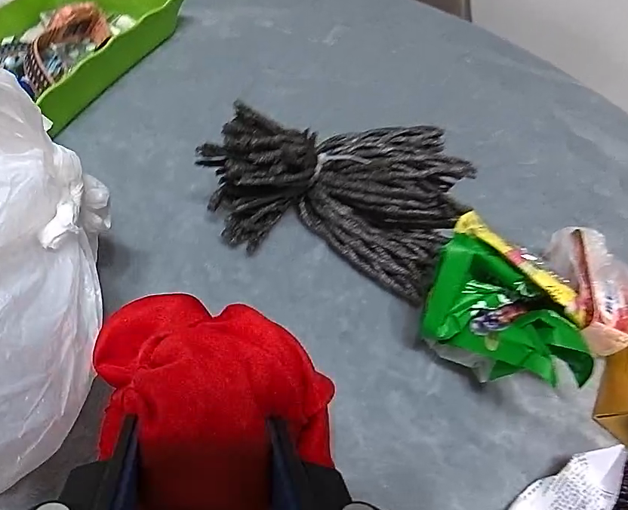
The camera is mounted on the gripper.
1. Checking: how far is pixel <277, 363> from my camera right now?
approximately 4.7 in
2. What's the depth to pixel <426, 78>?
approximately 15.6 in
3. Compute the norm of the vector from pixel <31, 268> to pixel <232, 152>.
approximately 4.8 in
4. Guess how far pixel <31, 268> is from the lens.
approximately 5.5 in
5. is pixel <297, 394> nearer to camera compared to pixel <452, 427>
yes
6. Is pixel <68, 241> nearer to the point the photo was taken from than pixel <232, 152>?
yes
